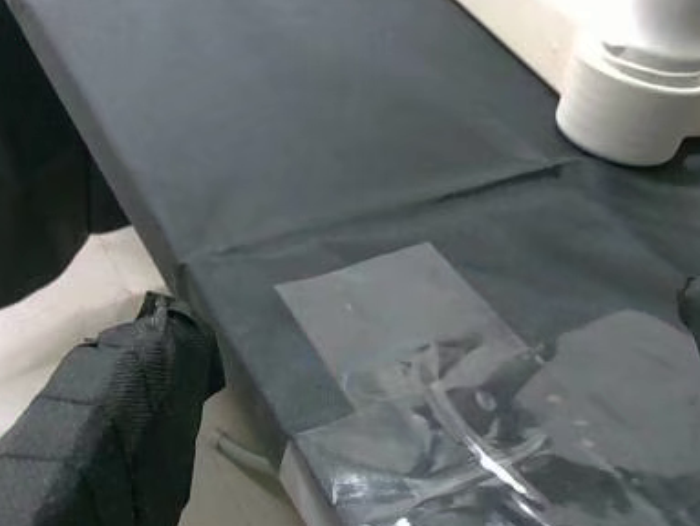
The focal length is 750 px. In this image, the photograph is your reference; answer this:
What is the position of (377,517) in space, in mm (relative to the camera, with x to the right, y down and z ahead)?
(6, 53, 155)

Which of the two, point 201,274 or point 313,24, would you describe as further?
point 313,24

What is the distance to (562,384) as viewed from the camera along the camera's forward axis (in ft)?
0.614

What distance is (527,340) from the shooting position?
0.198m

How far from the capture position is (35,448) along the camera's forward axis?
0.226 ft

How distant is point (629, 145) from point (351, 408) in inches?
6.37

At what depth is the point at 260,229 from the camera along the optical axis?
21.9 centimetres

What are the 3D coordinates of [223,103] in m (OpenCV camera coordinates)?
(-0.045, -0.058, 0.270)

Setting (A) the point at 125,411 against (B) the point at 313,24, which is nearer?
(A) the point at 125,411

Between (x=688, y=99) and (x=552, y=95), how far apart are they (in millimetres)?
67

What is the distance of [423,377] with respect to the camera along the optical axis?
0.184 m

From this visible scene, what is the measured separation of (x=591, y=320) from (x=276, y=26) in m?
0.198

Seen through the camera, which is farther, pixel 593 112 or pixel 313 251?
pixel 593 112

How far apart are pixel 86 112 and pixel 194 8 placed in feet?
0.300

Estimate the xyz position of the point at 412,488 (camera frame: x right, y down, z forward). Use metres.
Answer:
(0.013, 0.049, 0.160)

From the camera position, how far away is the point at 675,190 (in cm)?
26.6

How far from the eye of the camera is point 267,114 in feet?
0.881

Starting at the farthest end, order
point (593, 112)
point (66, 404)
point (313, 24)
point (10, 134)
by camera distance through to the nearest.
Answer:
1. point (10, 134)
2. point (313, 24)
3. point (593, 112)
4. point (66, 404)

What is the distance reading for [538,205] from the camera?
0.246 m

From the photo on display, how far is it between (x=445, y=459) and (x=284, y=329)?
5.3 centimetres

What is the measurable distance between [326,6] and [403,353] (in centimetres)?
21.9

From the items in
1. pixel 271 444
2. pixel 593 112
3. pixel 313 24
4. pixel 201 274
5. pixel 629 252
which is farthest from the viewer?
pixel 313 24

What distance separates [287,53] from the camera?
30.8 centimetres
